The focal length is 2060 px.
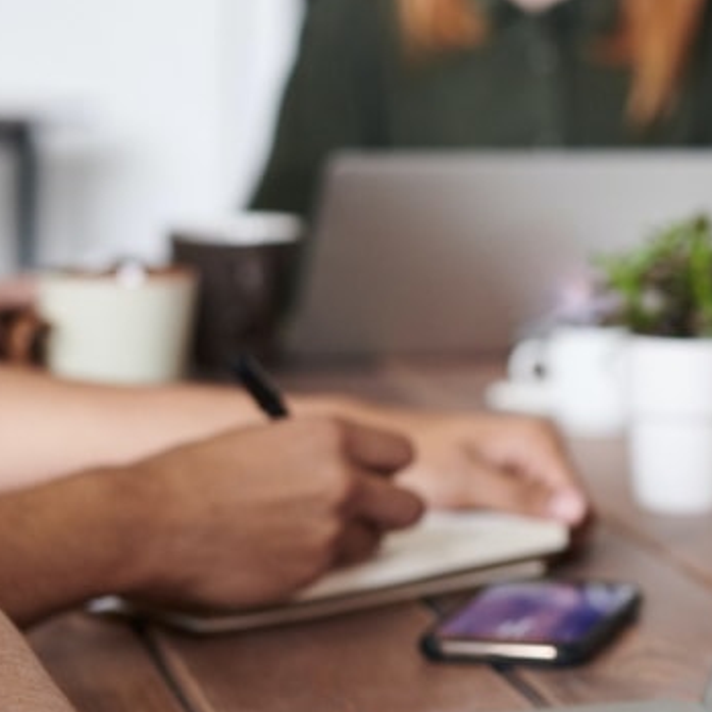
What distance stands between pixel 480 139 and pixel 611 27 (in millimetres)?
225

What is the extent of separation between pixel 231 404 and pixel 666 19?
1.41 meters

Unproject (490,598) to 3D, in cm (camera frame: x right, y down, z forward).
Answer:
(7, 13, 107)

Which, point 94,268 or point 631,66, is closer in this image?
point 94,268

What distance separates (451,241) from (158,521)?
0.81 meters

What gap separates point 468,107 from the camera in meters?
2.67

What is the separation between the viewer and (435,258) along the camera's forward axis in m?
1.85

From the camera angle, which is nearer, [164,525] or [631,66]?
[164,525]

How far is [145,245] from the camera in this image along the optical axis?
5.27 meters

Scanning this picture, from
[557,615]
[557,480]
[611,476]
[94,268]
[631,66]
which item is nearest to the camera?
[557,615]

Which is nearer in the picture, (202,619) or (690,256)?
(202,619)

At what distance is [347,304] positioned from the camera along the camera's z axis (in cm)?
188

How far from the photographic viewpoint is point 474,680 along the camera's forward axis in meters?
0.97

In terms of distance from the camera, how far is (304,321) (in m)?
1.89

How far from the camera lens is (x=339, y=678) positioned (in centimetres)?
98

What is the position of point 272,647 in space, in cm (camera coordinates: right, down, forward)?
(-4, 15, 104)

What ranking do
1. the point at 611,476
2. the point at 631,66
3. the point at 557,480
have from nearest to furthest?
the point at 557,480, the point at 611,476, the point at 631,66

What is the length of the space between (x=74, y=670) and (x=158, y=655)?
0.05 m

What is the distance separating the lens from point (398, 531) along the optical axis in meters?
1.19

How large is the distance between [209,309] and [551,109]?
3.02ft

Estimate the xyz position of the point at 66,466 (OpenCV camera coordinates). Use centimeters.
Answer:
(-19, 7, 133)

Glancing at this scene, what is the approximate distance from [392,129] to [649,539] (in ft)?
4.76

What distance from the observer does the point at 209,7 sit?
16.9 feet
